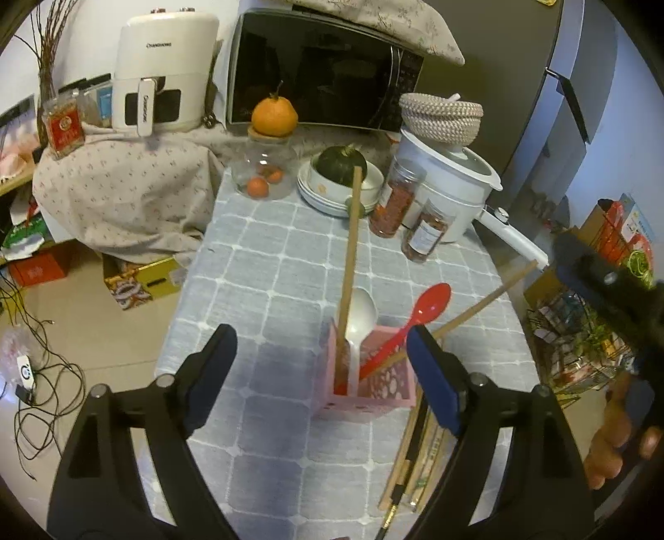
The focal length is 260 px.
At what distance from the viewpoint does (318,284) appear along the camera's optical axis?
36.8 centimetres

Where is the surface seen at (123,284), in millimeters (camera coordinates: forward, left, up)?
(493, 490, -57)

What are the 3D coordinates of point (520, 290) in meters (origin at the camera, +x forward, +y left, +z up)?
(0.987, -1.002, -0.147)

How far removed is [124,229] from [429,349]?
0.62 meters

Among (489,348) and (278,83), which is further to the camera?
(278,83)

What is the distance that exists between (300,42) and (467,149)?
0.44 metres

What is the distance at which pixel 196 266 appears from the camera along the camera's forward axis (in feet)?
1.12

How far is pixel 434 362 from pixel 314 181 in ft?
1.36

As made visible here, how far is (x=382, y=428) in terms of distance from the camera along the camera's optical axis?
241mm

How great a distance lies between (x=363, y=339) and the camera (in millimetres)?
233

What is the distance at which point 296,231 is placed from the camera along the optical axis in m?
0.43

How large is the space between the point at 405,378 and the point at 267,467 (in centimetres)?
16.4

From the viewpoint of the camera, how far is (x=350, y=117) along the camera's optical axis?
0.53 meters

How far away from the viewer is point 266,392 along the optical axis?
0.816 ft

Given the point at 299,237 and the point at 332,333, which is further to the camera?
the point at 299,237

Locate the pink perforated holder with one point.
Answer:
(365, 382)

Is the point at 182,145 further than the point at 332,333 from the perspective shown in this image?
Yes

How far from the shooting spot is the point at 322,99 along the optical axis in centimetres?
47.3
